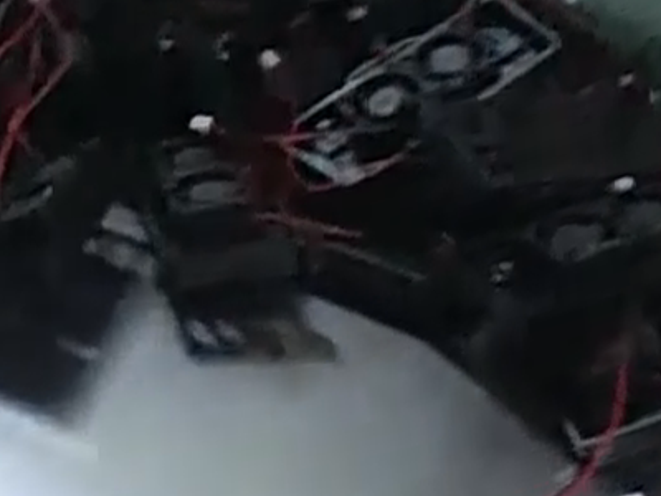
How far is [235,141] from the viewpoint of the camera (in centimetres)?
61.4

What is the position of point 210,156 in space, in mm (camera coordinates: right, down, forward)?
(-58, -45, 607)

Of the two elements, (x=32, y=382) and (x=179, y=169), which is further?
(x=179, y=169)

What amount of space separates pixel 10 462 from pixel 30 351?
0.157 ft

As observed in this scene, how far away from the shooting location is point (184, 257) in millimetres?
567

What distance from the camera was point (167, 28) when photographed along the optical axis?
2.210ft

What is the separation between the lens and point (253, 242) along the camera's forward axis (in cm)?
57.3

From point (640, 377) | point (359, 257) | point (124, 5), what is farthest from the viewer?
point (124, 5)

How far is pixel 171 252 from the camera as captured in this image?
1.863 feet

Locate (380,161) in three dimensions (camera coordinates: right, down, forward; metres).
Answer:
(0.025, -0.044, 0.625)

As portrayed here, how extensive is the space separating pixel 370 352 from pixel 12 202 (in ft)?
0.59

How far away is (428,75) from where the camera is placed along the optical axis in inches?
24.28

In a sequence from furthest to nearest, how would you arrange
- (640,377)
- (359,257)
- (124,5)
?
(124,5) → (359,257) → (640,377)

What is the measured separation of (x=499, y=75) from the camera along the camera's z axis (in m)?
0.64

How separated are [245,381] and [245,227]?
0.07 m

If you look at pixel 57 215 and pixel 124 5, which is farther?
pixel 124 5

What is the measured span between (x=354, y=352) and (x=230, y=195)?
9.6 cm

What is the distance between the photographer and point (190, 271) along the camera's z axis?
56.6 centimetres

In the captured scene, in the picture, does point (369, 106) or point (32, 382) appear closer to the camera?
point (32, 382)

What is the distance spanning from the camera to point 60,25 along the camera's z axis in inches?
26.02

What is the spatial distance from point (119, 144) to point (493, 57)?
0.20 meters

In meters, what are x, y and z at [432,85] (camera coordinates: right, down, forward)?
(0.051, -0.081, 0.619)

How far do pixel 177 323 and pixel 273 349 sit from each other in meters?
0.04
